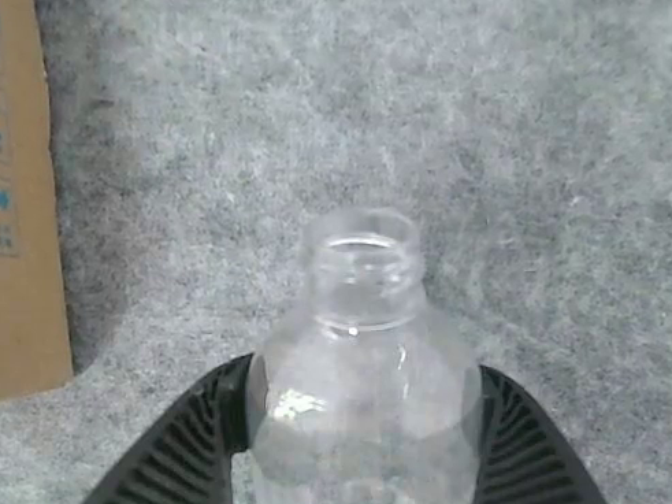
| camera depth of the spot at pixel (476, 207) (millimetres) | 181 |
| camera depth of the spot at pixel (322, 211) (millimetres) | 185 |
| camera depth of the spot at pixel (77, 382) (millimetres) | 186 |
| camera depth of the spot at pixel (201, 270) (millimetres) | 186 |
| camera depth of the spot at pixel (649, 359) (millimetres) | 172 |
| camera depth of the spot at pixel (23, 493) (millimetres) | 183 |
